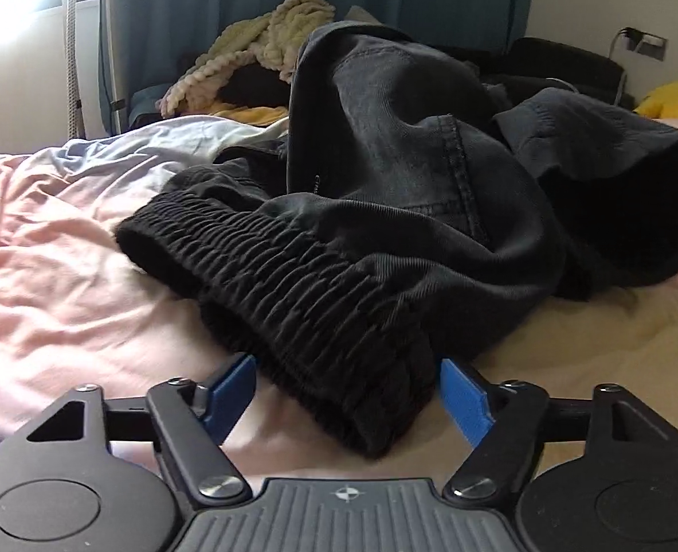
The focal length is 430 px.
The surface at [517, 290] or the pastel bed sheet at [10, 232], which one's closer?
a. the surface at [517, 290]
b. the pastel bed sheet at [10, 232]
a. the surface at [517, 290]
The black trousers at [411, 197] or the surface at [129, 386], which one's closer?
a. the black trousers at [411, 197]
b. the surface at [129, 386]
b. the surface at [129, 386]
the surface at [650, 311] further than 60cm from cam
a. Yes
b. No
b. No
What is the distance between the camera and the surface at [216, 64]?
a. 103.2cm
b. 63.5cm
a. 103.2cm
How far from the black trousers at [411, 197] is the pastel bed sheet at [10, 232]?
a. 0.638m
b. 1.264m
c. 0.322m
c. 0.322m
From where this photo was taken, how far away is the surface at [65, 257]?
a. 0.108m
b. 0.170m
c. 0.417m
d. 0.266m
d. 0.266m
